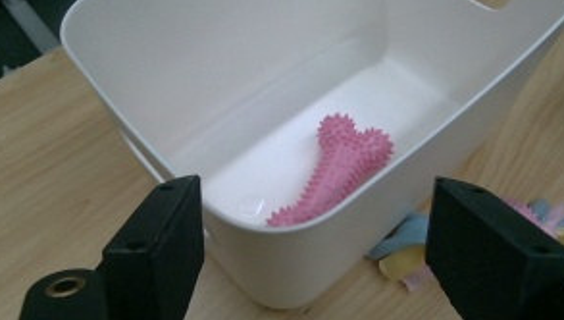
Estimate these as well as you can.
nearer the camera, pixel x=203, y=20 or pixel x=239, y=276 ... pixel x=239, y=276
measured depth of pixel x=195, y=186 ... 0.10 metres
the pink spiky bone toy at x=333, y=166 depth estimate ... 0.30 metres
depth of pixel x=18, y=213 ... 0.31 metres
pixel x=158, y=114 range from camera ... 0.31 metres
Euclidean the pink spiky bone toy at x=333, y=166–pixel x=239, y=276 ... 0.11 metres
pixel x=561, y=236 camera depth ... 0.28 metres
